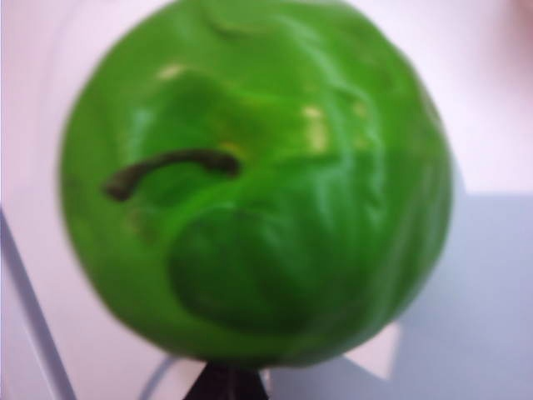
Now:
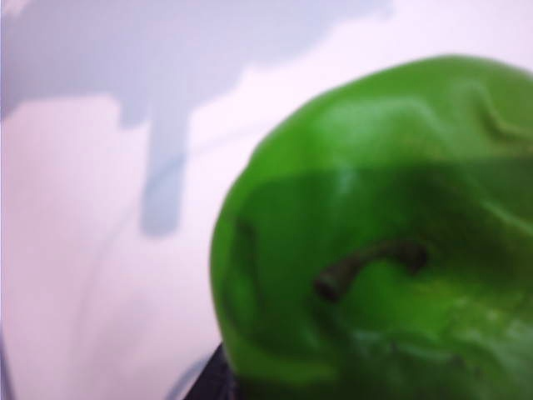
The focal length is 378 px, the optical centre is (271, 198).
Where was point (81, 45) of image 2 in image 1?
out of view
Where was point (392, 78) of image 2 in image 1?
out of view
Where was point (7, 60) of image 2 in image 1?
out of view
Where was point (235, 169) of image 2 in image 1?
out of view
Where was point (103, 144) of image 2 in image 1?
out of view
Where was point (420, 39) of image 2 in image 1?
out of view
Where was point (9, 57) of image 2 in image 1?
out of view
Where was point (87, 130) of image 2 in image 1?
out of view
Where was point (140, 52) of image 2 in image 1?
out of view
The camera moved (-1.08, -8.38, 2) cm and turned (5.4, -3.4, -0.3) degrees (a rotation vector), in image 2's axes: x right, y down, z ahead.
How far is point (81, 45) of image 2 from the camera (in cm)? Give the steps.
In image 1: out of view, so can't triangulate
Depth by eye ≈ 19.8 cm
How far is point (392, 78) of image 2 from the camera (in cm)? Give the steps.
In image 1: out of view, so can't triangulate
Depth by eye ≈ 13.1 cm
